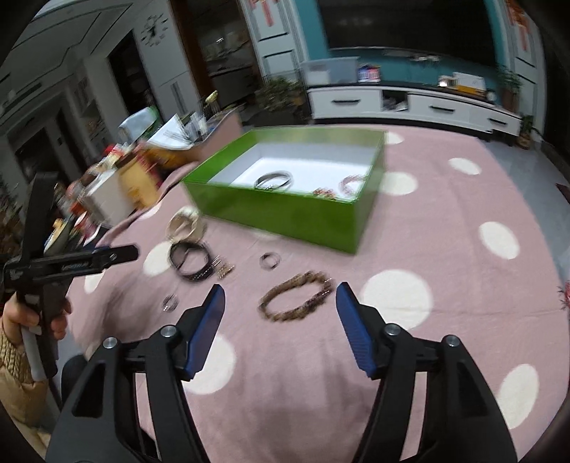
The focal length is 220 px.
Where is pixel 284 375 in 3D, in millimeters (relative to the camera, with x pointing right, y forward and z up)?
(2, 161, -125)

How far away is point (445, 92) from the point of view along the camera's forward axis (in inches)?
43.67

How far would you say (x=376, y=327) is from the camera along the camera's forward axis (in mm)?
77

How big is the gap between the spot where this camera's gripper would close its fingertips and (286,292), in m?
0.10

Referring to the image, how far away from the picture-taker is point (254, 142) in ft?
1.47

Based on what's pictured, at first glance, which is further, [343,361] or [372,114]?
[372,114]

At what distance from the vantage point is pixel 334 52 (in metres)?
1.47

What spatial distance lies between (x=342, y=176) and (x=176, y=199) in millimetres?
348

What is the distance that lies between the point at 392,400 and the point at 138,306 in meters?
0.32

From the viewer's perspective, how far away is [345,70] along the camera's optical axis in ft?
4.50

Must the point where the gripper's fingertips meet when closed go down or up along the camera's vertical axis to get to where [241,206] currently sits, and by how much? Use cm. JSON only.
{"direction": "up", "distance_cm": 6.8}

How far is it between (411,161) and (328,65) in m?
1.60

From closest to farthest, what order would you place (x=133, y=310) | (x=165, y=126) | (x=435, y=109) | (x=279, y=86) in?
(x=133, y=310)
(x=165, y=126)
(x=435, y=109)
(x=279, y=86)

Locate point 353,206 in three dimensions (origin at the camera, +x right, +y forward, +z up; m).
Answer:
(0.065, 0.189, 0.022)

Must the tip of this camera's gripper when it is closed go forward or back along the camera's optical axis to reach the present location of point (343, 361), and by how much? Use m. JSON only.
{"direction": "forward", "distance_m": 0.029}

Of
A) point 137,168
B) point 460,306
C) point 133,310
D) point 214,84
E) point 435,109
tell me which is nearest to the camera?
point 460,306

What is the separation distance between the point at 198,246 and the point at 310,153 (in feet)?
0.88

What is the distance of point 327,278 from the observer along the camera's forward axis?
0.734 ft

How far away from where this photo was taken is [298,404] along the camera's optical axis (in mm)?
138

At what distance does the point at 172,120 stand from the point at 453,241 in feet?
2.44

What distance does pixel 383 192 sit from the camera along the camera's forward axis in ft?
1.00

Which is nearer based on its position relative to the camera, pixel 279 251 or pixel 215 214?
pixel 279 251

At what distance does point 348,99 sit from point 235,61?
3.05m

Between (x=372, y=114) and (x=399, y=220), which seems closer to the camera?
(x=399, y=220)

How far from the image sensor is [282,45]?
1.53 m

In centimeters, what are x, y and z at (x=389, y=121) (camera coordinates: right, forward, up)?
(91.7, 153.9, 93.4)

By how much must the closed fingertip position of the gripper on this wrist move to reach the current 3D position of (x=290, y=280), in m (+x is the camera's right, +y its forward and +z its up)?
(0.008, 0.096, -0.015)
